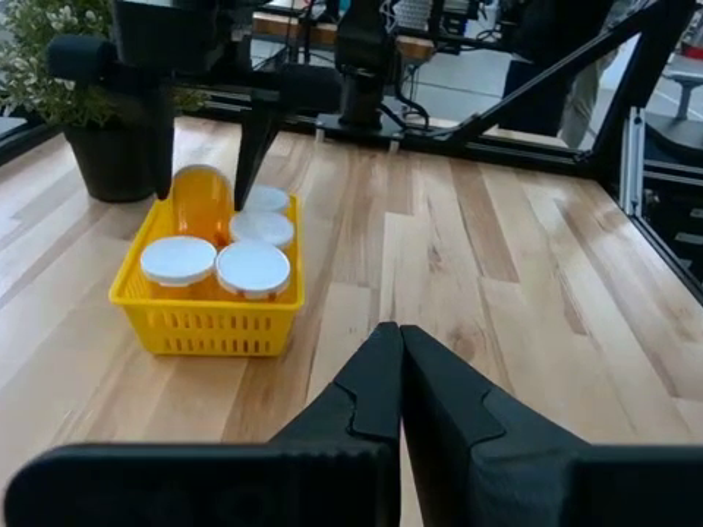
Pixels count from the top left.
[request] Would the white cap near x=176, y=261 make it through a 20 millimetres-wide passage? Return a boolean.
[reply] false
